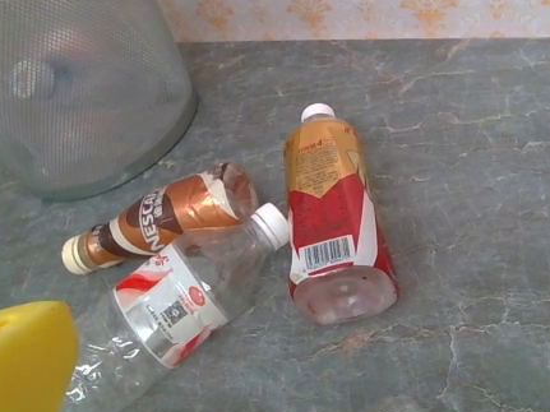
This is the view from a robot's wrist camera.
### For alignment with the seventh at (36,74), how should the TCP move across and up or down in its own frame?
left 9 inches, then down 2 inches

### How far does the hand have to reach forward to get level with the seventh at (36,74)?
12 inches

